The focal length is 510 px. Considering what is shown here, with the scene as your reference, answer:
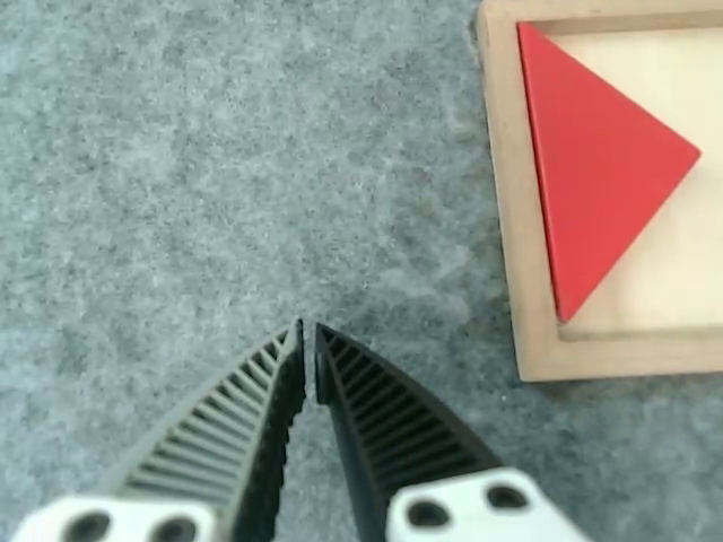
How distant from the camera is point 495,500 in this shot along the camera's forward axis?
0.07m

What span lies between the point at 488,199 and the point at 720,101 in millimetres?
72

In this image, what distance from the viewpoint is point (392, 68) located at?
152 mm

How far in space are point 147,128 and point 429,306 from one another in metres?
0.10

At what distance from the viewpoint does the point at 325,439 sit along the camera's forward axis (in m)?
0.13

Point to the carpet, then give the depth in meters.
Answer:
(170, 171), 0.149 meters

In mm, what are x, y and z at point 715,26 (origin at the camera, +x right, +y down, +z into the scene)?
(103, -72, 146)

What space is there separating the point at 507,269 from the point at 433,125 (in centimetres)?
4.7

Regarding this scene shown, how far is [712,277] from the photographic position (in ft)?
0.44

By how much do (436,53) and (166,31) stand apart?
8.4 centimetres

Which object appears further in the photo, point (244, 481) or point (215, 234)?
point (215, 234)

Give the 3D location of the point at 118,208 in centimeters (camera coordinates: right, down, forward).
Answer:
(-7.0, -1.9, 14.8)

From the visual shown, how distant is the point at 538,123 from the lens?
0.14 metres

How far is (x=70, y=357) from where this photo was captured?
5.51 inches

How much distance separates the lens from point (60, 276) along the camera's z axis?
5.70 inches

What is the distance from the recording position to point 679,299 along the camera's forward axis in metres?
0.14

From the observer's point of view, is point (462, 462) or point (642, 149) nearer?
point (462, 462)

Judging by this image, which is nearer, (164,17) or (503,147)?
(503,147)
